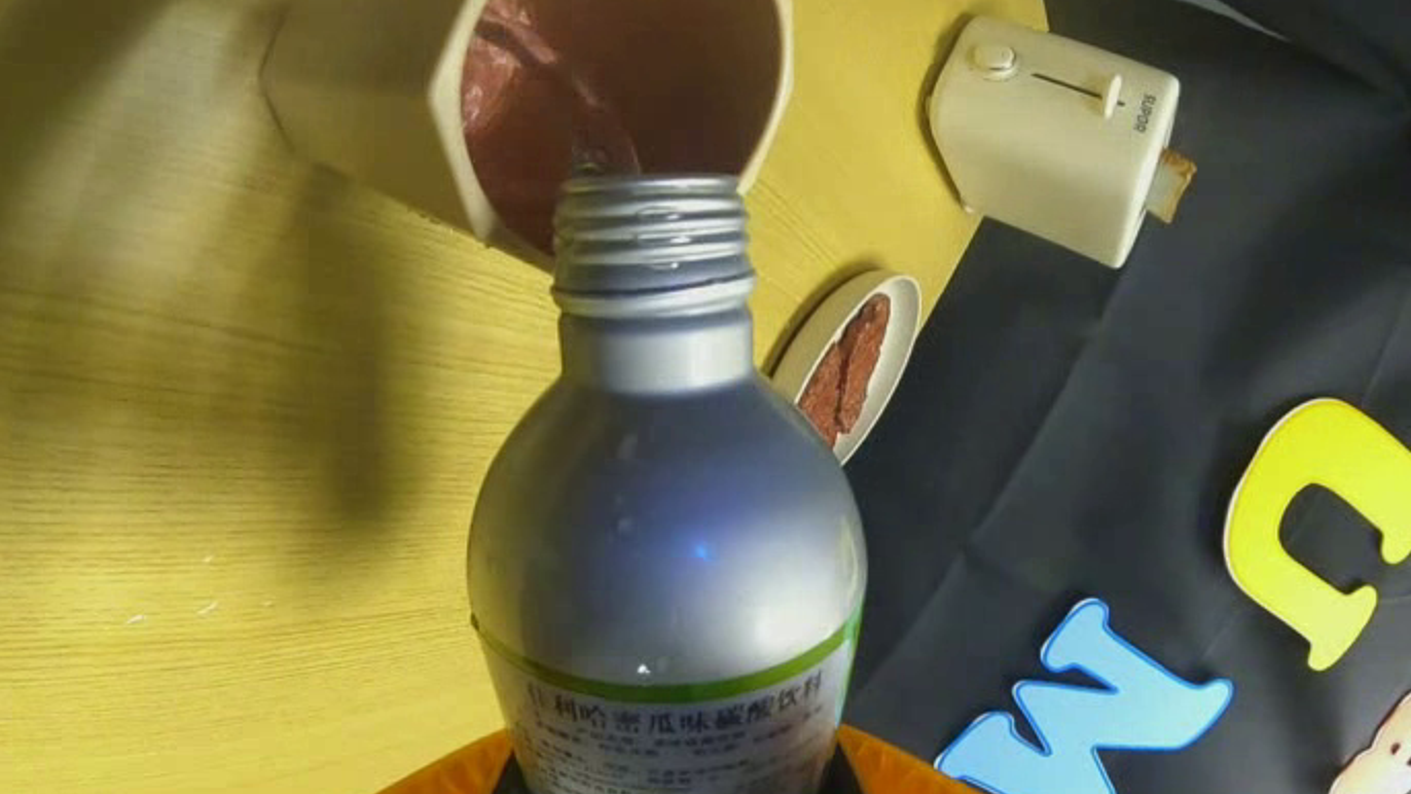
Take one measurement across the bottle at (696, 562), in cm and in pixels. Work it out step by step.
Physical span ≈ 5.6 cm
Edges: (467, 562), (864, 562)
Apparent span = 864 - 467 = 397 px
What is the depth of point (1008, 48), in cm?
32.2
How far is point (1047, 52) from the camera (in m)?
0.31
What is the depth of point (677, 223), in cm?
7.7
